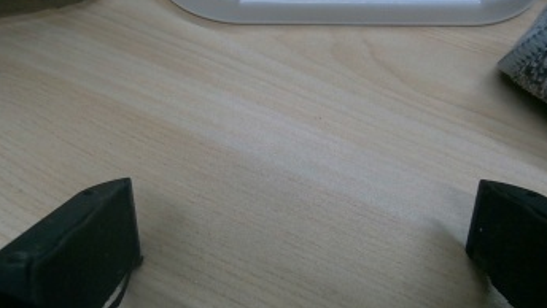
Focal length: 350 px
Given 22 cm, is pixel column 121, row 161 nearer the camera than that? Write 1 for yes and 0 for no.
1
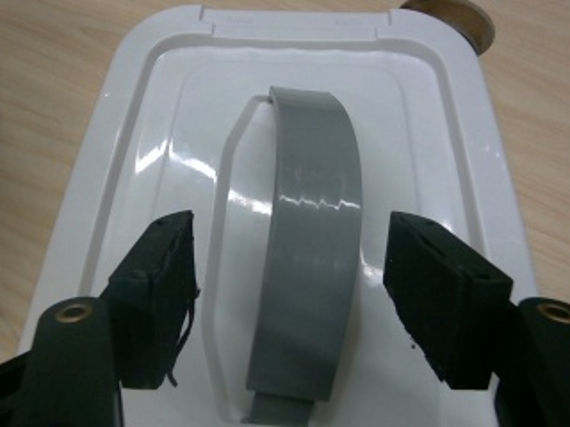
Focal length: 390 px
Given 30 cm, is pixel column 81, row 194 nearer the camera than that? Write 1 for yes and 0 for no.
1
